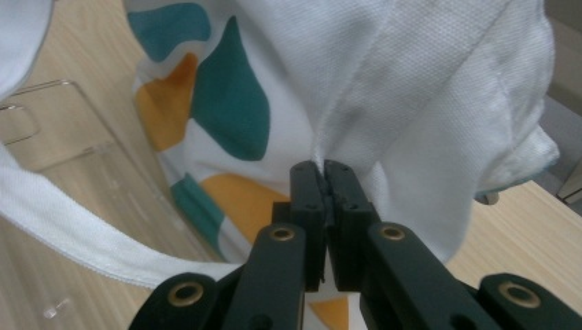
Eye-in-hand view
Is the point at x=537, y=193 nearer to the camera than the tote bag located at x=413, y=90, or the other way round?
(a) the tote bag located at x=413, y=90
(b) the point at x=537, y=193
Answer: a
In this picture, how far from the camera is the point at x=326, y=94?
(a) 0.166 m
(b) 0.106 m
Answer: b
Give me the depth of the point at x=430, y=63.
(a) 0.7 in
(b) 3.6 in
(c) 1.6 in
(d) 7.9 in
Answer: b
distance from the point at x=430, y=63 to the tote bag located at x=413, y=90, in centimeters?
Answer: 1.0 cm
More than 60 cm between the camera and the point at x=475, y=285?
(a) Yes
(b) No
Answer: b
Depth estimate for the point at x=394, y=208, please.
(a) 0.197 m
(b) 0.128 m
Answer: b
